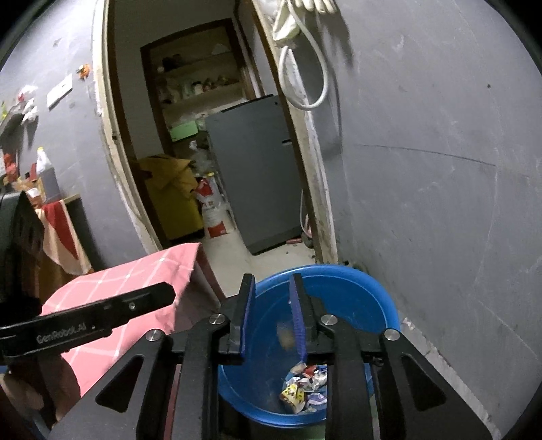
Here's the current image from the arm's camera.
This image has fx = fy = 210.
- What is the depth value of the crinkled wrappers located at (x=305, y=389)?
- 35.2 cm
- Determine whether the point at (x=151, y=191) is positioned at a distance of less than 200 cm from the camera. Answer yes or no.
- yes
- Camera distance of the round blue plastic basin located at (x=379, y=297)?
- 25.1 cm
- How far away does the small brown nutshell-like scrap located at (x=286, y=333) sit from the point where this was shot?
- 39.7 cm
- From the camera's viewpoint, is the point at (x=361, y=127) closer in than the point at (x=201, y=119)? Answer yes or no.
- yes
